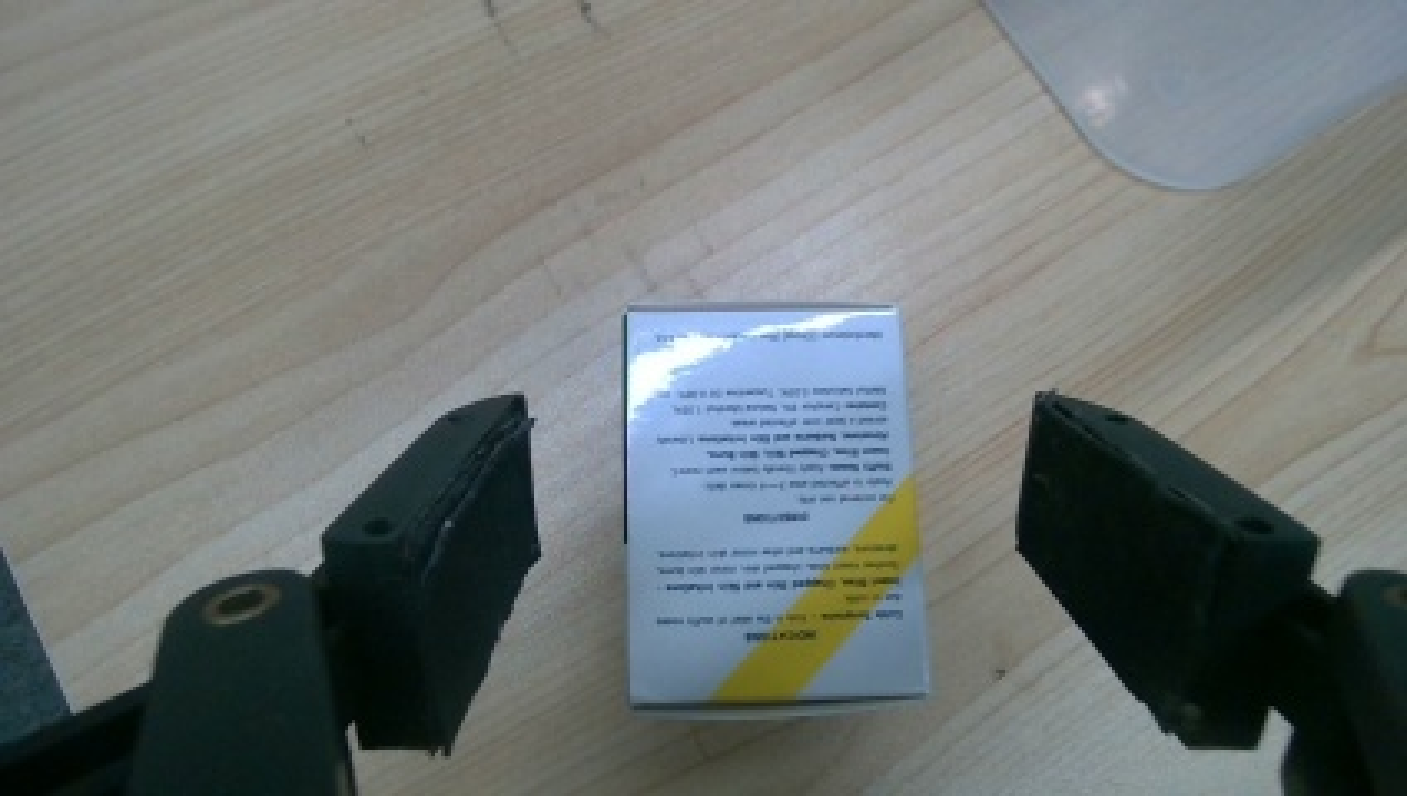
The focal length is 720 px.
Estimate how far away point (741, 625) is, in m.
0.11
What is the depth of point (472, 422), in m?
0.09
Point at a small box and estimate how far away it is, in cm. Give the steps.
Position in the image: (771, 499)
Endpoints: (771, 307), (780, 714)
Size in the image = √((780 - 771)² + (714 - 307)²) = 407 px
Physical size ≈ 6.2 cm
Distance from the camera = focal length · physical size / size in the image = 720 · 6.2 / 407 = 11.0 cm
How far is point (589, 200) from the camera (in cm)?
16.9
